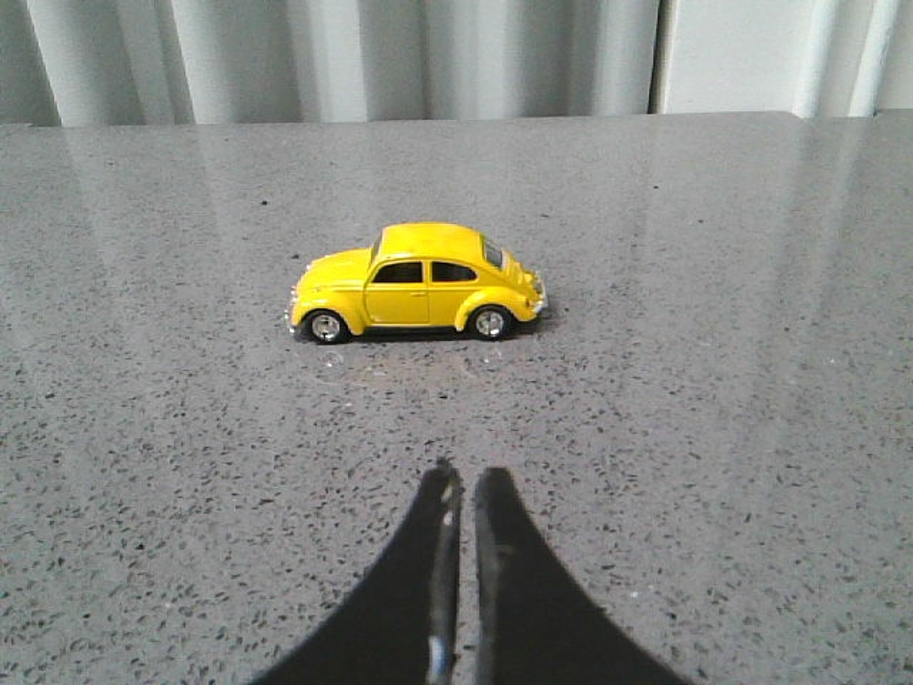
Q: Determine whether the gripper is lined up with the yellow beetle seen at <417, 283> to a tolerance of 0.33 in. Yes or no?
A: no
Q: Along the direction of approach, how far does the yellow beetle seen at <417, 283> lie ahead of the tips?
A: 17.3 cm
